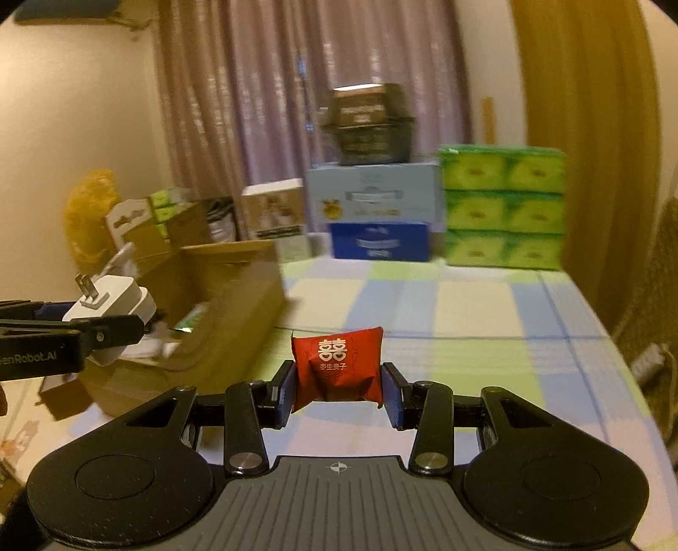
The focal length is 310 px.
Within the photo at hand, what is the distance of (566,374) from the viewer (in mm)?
340

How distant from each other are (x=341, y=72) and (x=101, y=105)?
143.3cm

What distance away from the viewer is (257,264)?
0.468 m

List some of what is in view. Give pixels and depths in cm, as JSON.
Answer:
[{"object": "open cardboard box", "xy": [237, 297], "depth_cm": 41.0}, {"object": "checked tablecloth", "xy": [466, 331], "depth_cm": 46.1}, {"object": "red candy packet", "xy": [339, 369], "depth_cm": 13.6}]

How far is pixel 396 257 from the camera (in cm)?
69.9

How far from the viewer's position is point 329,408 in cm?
36.8

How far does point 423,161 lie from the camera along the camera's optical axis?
1.983ft

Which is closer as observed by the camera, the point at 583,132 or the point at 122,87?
the point at 583,132

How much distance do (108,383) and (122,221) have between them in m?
1.366

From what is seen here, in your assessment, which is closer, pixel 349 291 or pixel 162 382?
pixel 162 382

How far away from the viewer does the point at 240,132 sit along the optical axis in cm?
158.7

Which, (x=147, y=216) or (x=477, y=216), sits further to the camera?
(x=147, y=216)

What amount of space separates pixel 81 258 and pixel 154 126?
105.6 cm

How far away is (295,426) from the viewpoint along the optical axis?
0.347 meters

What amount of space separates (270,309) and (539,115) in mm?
796

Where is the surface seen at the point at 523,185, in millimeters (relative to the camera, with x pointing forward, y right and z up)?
(516, 361, 210)

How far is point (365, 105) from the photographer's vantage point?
55.6 centimetres

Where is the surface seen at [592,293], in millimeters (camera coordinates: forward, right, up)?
(783, 822, -4)
